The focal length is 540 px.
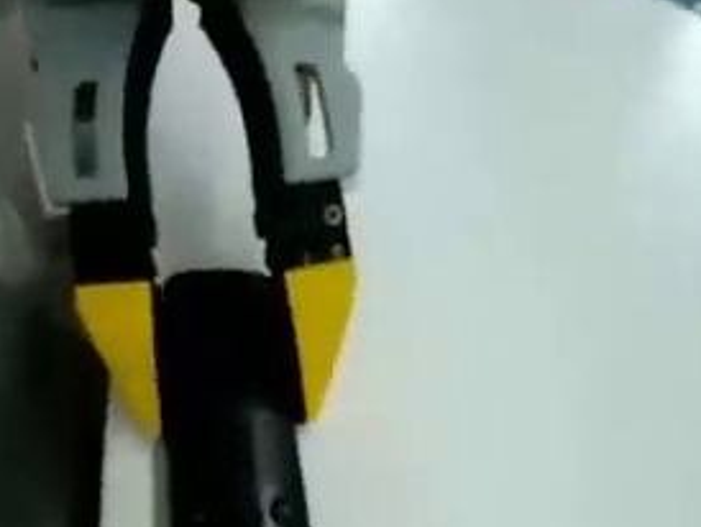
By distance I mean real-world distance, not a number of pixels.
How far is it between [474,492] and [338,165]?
10.8 cm

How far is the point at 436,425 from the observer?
17.2 cm

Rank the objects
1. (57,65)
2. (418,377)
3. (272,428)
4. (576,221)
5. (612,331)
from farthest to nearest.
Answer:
(576,221) → (612,331) → (418,377) → (272,428) → (57,65)

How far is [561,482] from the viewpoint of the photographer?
0.17m

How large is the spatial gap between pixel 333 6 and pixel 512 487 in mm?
157

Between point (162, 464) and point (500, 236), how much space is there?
6.71 inches

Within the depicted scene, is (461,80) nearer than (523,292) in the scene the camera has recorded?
No

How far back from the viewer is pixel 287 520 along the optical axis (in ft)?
0.44

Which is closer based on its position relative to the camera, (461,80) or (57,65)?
(57,65)

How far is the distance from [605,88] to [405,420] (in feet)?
1.13

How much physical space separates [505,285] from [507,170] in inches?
3.24

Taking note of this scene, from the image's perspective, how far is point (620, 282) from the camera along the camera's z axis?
0.24 m

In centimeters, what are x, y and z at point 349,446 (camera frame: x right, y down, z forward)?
(0.1, 5.6, 16.1)

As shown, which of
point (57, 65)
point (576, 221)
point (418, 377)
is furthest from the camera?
point (576, 221)

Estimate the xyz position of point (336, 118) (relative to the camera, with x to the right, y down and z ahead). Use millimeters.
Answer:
(-3, -41, 149)

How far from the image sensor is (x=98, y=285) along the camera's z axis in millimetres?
137

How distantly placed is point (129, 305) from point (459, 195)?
164mm

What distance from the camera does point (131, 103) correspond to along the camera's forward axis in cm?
14.0

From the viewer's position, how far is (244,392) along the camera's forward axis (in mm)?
155

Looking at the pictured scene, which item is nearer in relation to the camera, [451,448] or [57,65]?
[57,65]

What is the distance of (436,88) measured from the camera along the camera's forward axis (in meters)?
0.32

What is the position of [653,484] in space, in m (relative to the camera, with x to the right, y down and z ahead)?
(0.119, 0.077, 0.171)

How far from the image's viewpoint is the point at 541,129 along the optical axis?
0.31 m
